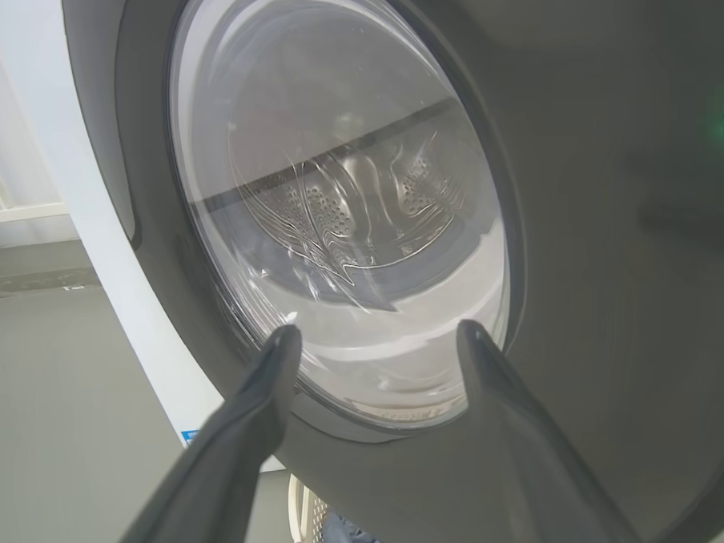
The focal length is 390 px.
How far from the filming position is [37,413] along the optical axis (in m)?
0.785

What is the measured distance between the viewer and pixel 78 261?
1.113 m

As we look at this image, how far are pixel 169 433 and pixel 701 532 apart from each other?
30.38 inches

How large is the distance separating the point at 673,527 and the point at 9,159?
1411 mm

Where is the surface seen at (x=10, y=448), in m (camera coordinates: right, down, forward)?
(-0.622, 0.315, 0.718)

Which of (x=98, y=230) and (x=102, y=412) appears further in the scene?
(x=102, y=412)

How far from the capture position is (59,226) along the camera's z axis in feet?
3.907

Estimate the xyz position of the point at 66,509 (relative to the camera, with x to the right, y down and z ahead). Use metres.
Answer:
(-0.445, 0.359, 0.611)

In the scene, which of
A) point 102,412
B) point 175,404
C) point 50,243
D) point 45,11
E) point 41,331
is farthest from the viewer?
point 50,243

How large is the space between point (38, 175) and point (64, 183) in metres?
0.894

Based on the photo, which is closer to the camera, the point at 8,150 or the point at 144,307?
the point at 144,307

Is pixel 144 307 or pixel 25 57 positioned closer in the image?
pixel 25 57

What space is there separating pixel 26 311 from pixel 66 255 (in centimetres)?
18.1

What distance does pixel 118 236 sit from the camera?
1.364 feet

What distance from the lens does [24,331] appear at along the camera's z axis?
99.4 centimetres

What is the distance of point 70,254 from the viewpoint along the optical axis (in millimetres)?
1154

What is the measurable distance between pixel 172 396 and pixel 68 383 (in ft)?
1.593

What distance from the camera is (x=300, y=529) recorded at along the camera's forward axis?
420 mm

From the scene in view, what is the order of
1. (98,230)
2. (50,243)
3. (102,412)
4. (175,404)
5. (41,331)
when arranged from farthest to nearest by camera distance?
(50,243) → (41,331) → (102,412) → (175,404) → (98,230)

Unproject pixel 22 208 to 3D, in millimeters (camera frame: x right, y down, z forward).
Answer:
(-911, -169, 1086)

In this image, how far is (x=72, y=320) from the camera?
3.351 ft

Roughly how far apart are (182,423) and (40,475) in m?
0.332

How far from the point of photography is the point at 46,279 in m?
1.094
